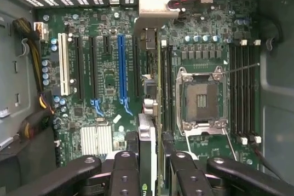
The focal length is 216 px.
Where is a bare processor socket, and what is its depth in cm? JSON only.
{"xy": [201, 100], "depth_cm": 32.0}
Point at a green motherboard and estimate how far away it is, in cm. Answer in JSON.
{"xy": [106, 76], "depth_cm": 31.2}
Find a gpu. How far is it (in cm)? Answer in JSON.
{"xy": [147, 149], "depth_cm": 12.9}
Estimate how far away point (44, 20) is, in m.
0.305
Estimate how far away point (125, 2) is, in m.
0.293
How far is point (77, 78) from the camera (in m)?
0.309
